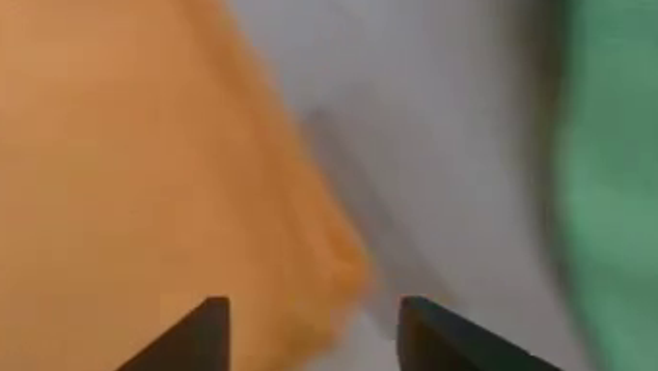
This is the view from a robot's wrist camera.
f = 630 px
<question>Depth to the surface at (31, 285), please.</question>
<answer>12.3 cm, roughly.</answer>
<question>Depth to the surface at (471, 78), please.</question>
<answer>16.8 cm, roughly.</answer>
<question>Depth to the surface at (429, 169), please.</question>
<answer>16.1 cm, roughly.</answer>
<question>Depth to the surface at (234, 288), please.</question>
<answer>13.9 cm, roughly.</answer>
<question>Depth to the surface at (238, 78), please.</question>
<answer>14.3 cm, roughly.</answer>
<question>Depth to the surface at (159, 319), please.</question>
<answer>13.2 cm, roughly.</answer>
